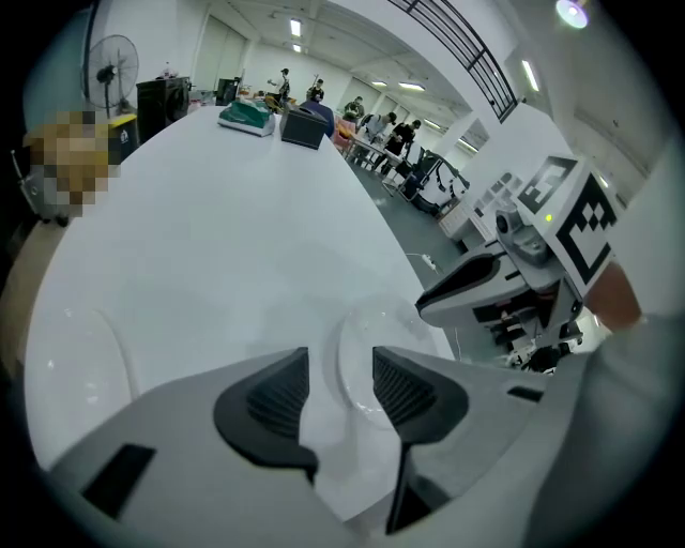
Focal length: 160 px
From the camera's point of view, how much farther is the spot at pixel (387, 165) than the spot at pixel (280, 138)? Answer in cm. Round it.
267 cm.
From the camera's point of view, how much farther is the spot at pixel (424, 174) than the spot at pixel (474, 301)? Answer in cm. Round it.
247 cm.
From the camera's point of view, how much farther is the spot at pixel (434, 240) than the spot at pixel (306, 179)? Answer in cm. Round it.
225 cm.
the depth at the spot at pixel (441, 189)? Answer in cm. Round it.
272 cm.
